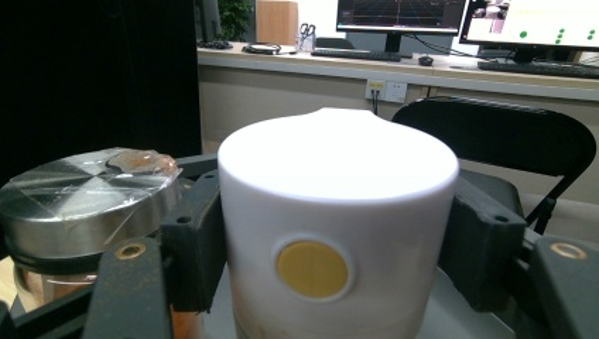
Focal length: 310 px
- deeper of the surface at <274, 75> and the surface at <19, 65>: the surface at <274, 75>
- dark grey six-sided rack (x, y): not visible
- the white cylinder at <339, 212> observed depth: 5.9 cm
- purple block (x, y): not in this picture
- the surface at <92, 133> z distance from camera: 140.7 cm
